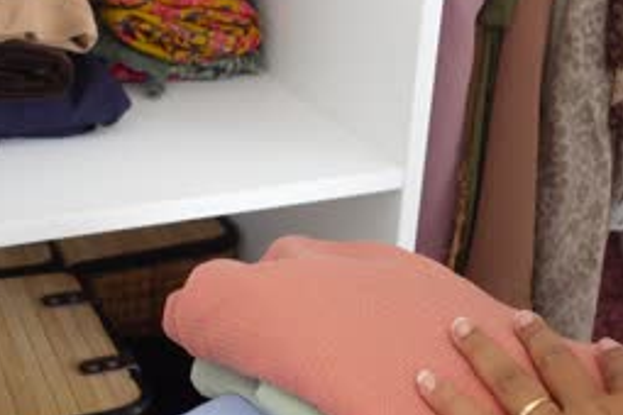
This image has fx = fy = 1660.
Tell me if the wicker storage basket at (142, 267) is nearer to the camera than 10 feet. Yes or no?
yes
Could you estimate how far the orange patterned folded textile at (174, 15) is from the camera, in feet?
6.2 feet
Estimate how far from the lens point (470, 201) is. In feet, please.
6.1 feet
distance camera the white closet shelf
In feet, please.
5.5 feet
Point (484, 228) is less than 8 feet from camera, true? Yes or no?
yes
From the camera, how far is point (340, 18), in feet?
6.0 feet
